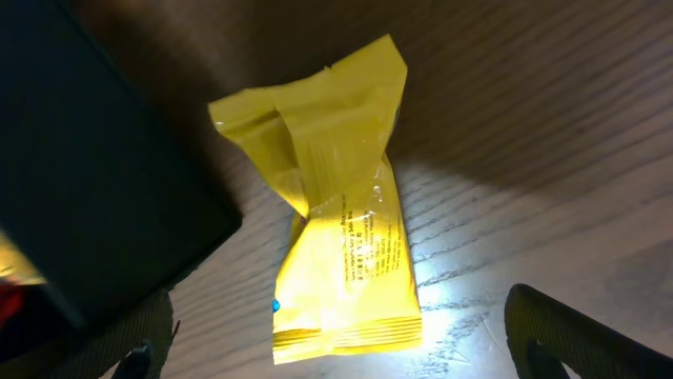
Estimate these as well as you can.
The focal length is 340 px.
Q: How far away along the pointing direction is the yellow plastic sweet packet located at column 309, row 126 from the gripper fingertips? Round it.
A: 1 in.
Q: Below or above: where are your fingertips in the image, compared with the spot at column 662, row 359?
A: Above.
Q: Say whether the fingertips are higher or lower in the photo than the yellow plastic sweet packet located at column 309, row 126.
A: Lower.
